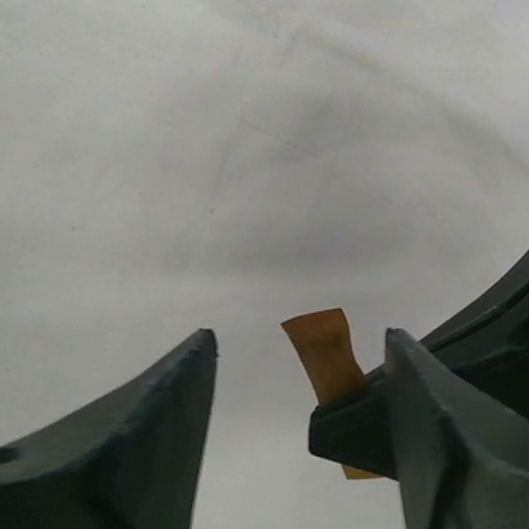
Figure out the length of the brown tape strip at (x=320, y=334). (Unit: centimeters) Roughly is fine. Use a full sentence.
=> Judging from the image, the brown tape strip at (x=320, y=334) is about 3 cm long.
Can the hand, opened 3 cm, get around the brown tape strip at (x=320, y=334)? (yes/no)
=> yes
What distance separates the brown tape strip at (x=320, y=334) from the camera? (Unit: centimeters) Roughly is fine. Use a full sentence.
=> The brown tape strip at (x=320, y=334) sits 16 cm from the camera.
